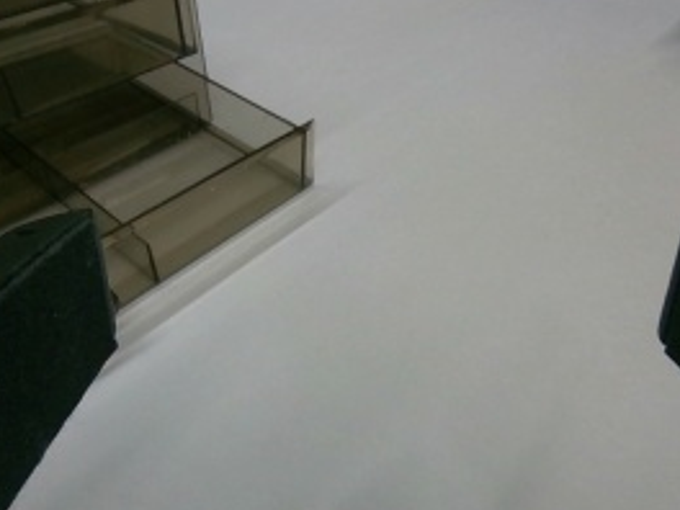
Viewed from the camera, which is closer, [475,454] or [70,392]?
[70,392]

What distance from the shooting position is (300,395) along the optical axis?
0.17m

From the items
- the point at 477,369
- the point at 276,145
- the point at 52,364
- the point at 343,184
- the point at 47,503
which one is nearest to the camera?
the point at 52,364

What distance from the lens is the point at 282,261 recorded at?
0.684ft

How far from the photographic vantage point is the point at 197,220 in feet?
0.64

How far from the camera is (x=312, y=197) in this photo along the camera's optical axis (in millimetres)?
237

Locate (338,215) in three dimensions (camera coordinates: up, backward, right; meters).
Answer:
(0.016, -0.229, 0.000)

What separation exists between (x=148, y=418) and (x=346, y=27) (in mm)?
301

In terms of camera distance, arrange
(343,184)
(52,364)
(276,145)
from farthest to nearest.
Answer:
(343,184) → (276,145) → (52,364)

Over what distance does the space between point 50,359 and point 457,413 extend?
0.12 metres

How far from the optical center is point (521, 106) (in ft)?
0.99

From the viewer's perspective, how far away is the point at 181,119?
0.862 ft

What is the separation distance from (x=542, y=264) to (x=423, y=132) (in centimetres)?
10.1

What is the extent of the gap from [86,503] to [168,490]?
2.0 centimetres

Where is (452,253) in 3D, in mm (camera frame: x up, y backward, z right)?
(1, -212, 43)

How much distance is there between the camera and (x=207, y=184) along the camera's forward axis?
189mm

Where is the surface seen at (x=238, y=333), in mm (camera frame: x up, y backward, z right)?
(-26, -182, -33)

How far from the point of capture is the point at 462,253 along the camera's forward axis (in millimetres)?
212

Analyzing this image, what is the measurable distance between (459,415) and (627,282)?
0.292 feet

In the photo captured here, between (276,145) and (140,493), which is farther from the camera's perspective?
(276,145)

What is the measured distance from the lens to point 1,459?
0.209 ft

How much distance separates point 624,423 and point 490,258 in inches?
2.93

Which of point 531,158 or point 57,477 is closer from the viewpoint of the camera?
point 57,477
